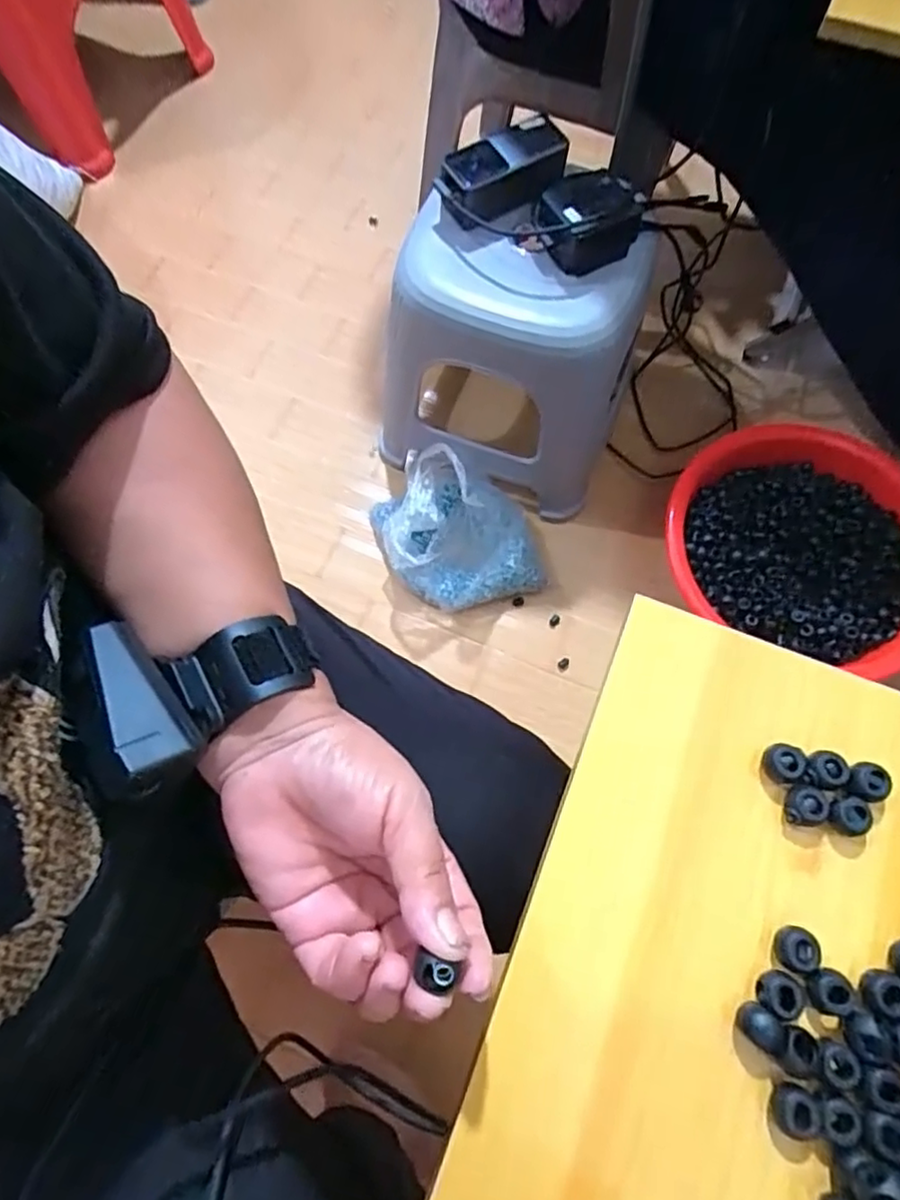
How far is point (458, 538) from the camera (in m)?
0.733
